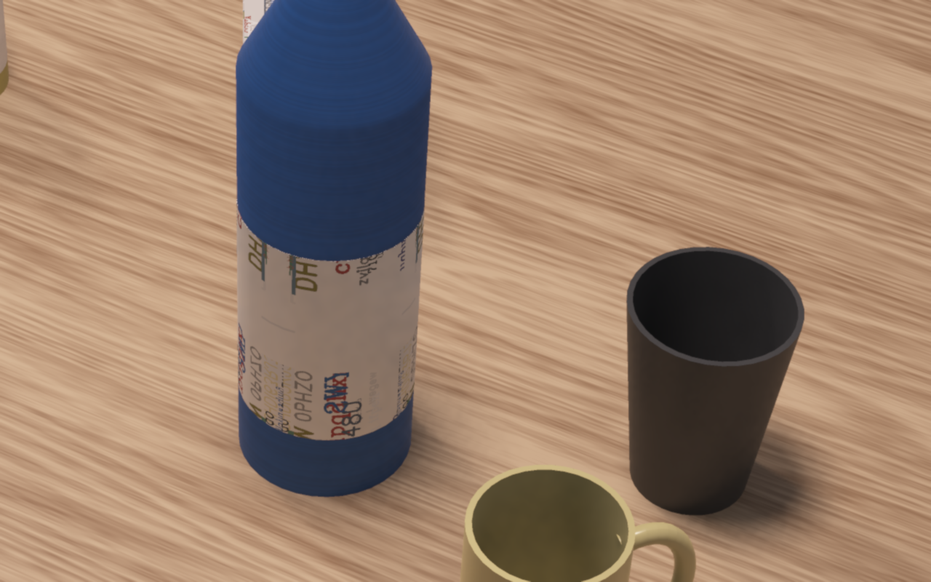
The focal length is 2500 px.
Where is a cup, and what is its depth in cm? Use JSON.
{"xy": [696, 399], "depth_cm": 117.9}
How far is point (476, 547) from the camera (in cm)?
107.4
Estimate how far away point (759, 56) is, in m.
1.54
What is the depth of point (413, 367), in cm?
122.8
